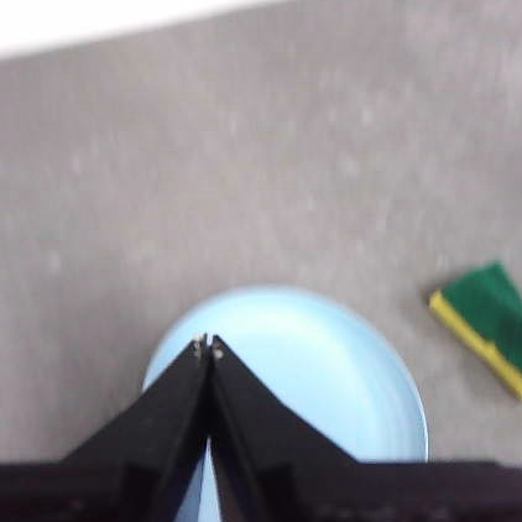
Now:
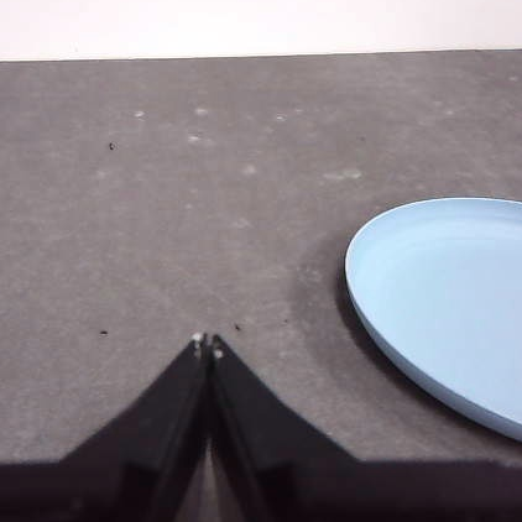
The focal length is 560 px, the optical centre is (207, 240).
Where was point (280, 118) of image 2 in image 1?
[77, 164]
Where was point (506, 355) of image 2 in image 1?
hidden
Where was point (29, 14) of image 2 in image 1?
out of view
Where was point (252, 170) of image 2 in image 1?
[58, 261]
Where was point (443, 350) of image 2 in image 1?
hidden
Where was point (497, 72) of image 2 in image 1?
[278, 46]
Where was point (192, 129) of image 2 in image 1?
out of view
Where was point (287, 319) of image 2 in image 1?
hidden
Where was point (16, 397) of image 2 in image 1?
out of view
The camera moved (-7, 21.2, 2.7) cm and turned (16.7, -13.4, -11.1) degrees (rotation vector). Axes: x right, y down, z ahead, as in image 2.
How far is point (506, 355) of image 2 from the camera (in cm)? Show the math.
Match in image 1: hidden, so can't triangulate
Depth by eye ≈ 28.8 cm
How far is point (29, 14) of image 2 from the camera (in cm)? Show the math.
Match in image 1: out of view, so can't triangulate
Depth by eye ≈ 69.9 cm
